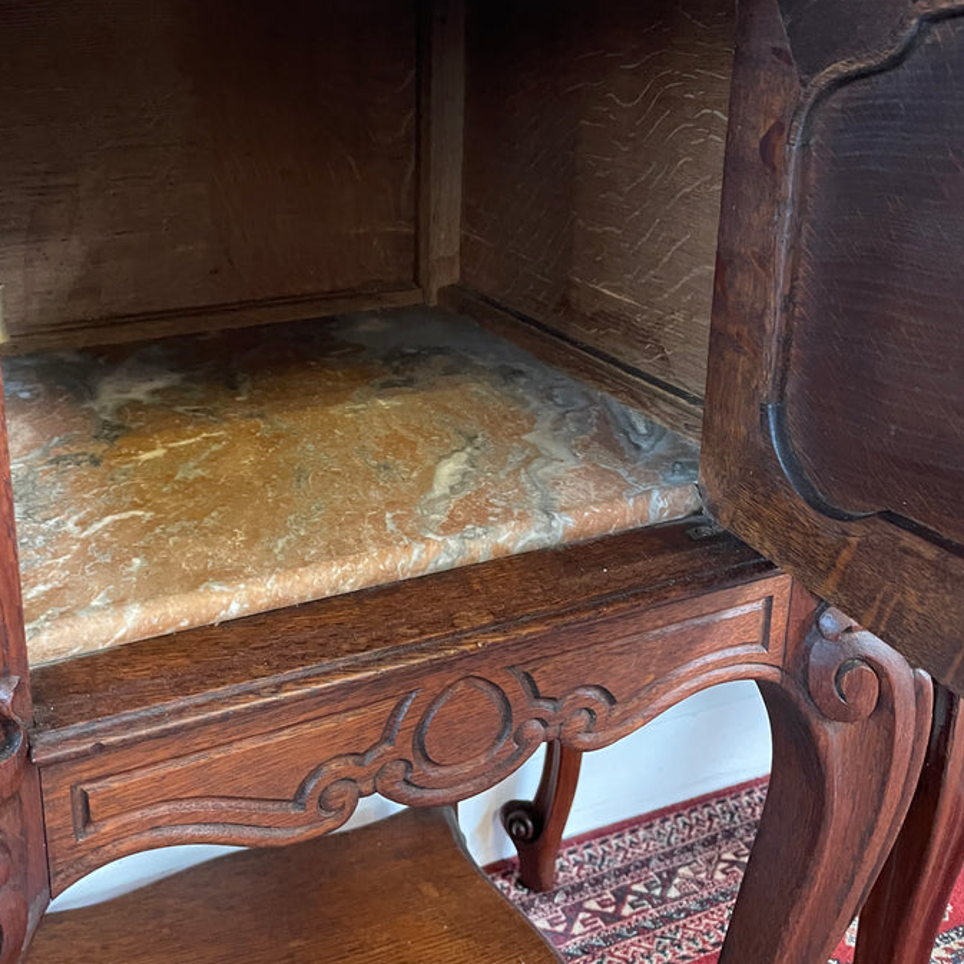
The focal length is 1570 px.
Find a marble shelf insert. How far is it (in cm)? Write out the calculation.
Pixel: (302, 469)
Endpoints: (16, 499), (682, 437)
Size in the image = √((682 − 16)² + (499 − 437)²) = 669 px
True size ≈ 30.1 cm
Distance = focal length × true size / size in the image = 1570 × 30.1 / 669 = 70.6 cm
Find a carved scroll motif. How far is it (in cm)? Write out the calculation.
Pixel: (393, 767)
Endpoints: (82, 835), (613, 698)
Size in the image = √((613 − 82)² + (835 − 698)²) = 548 px
True size ≈ 21.3 cm
Distance = focal length × true size / size in the image = 1570 × 21.3 / 548 = 61.0 cm
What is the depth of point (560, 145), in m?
0.845
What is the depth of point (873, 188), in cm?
58.1
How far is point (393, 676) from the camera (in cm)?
59.3
